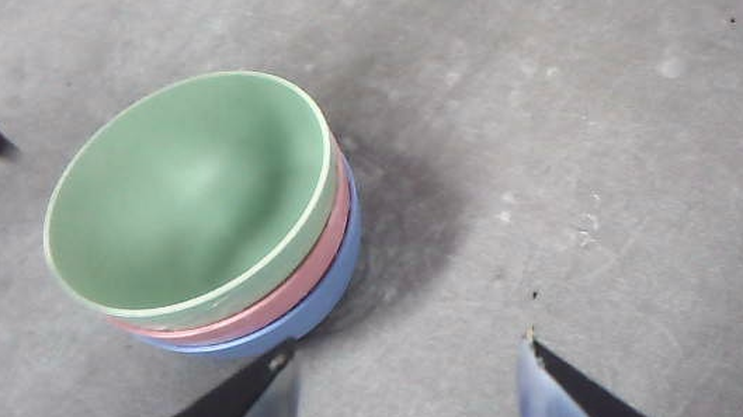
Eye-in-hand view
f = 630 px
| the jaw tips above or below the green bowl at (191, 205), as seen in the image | below |
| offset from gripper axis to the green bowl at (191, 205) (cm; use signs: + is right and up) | (-13.8, -5.8) |
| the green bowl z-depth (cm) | 40.1 |
